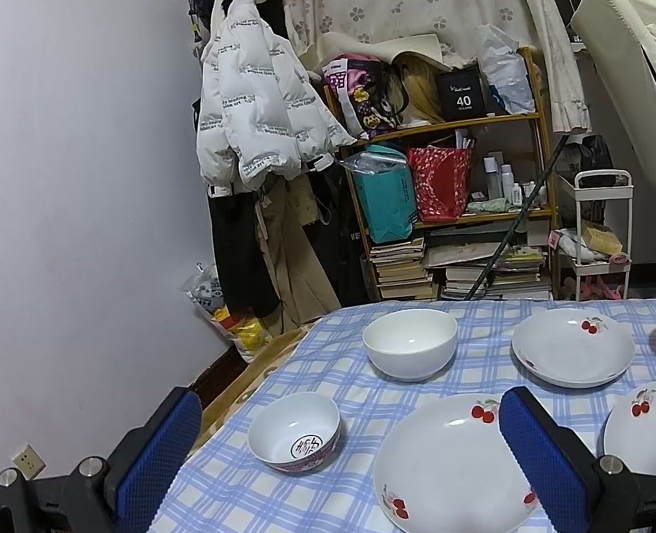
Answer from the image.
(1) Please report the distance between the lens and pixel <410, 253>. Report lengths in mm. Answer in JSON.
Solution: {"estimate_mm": 1199}
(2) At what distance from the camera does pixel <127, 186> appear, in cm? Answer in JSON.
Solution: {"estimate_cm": 107.9}
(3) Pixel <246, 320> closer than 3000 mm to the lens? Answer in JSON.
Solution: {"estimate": true}
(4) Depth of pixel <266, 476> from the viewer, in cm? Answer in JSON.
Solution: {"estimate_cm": 36.2}
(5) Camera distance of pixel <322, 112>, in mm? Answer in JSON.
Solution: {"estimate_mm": 1059}
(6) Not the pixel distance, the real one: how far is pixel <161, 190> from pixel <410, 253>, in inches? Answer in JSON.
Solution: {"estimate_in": 37.0}
